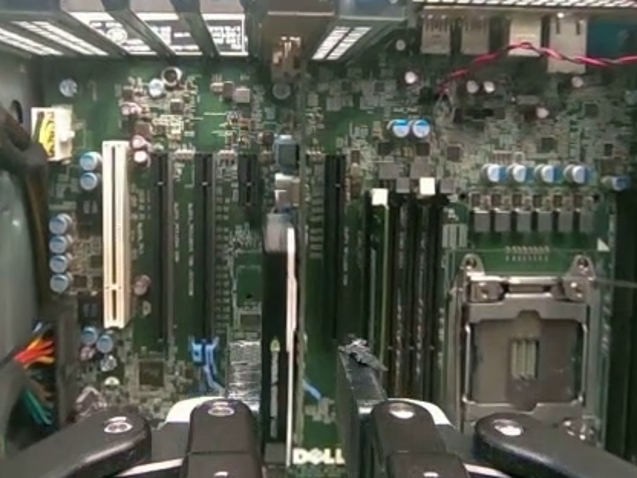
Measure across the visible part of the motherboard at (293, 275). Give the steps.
Physical span ≈ 27.1 cm
Opposite edges: (51, 284), (613, 265)
Apparent span = √((613 - 51)² + (284 - 265)²) = 562 px
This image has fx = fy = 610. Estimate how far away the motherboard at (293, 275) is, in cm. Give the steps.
Distance from the camera = focal length × physical span / apparent span = 610 × 27.1 / 562 = 29.4 cm
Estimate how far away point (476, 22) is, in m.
0.27
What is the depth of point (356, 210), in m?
0.29
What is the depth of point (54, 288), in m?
0.28
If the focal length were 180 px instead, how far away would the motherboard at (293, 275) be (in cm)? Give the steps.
Distance from the camera = focal length × physical span / apparent span = 180 × 27.1 / 562 = 8.7 cm
